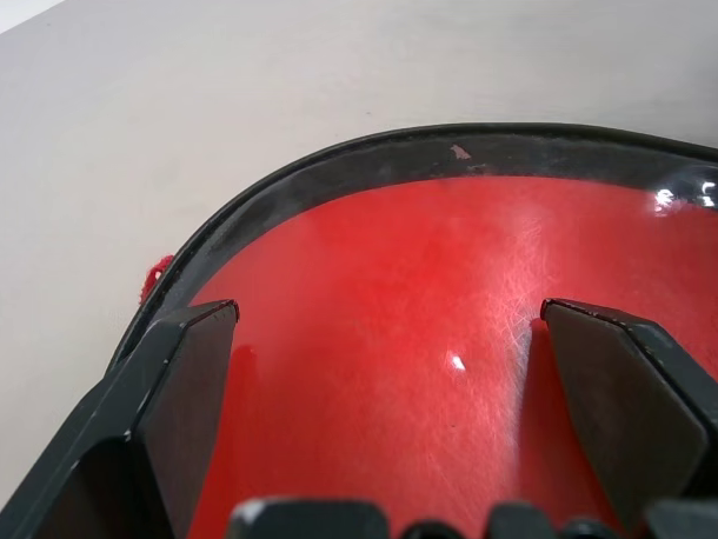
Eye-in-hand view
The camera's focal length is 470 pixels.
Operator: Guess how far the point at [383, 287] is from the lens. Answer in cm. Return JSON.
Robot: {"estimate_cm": 12.2}
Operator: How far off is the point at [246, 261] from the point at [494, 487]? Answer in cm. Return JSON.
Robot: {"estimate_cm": 8.8}
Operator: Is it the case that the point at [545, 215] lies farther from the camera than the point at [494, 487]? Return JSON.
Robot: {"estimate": true}
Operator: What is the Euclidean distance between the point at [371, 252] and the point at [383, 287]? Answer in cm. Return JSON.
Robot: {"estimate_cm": 1.5}
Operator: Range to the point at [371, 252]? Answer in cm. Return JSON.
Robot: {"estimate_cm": 13.3}
